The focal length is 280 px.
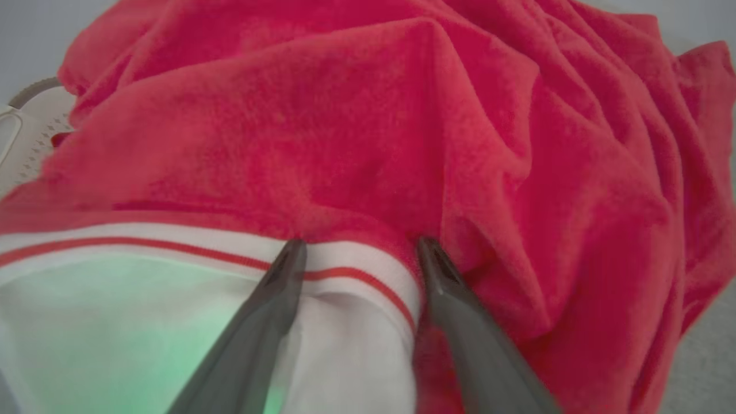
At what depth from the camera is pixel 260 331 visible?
0.070 m

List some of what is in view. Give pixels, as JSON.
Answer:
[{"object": "garment", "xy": [403, 115]}, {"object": "white sleeve", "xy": [144, 322]}]

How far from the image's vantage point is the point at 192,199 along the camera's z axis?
102 mm
